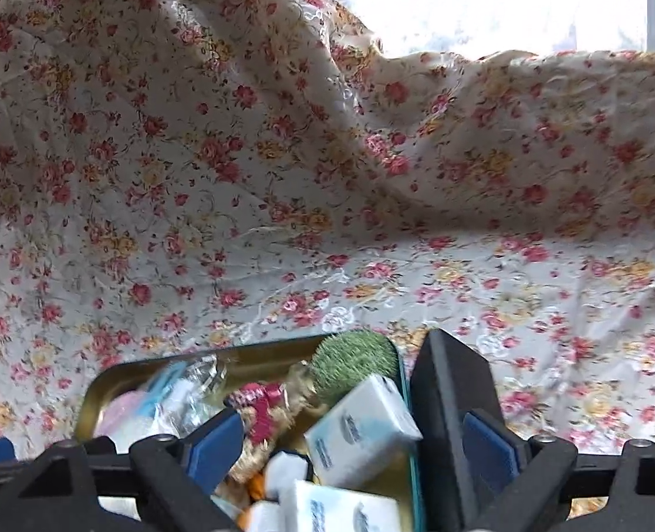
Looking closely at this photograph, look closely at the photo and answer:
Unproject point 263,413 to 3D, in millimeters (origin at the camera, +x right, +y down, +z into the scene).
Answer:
(-46, 102, 293)

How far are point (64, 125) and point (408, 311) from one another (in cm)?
46.0

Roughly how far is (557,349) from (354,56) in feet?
1.26

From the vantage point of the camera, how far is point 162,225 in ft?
1.58

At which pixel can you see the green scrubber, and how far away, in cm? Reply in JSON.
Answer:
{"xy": [353, 360], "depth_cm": 30.6}

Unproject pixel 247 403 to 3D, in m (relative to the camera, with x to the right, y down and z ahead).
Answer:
(-0.059, 0.098, 0.302)

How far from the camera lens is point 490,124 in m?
0.43

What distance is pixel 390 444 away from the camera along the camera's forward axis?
24.5cm

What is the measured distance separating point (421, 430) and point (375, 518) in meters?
0.07

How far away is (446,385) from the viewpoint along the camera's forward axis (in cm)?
25.3

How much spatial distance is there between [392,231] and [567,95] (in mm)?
255

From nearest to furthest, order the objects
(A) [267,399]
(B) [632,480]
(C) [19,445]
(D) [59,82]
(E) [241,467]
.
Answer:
(B) [632,480]
(E) [241,467]
(A) [267,399]
(C) [19,445]
(D) [59,82]

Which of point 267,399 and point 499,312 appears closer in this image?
point 267,399

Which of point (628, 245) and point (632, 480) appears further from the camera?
point (628, 245)

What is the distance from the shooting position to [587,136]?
0.38m

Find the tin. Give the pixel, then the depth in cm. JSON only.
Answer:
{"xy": [121, 380], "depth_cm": 39.2}

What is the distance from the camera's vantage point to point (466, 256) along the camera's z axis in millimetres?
440

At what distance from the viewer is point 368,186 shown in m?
0.51

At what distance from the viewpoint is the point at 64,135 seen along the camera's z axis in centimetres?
45.6
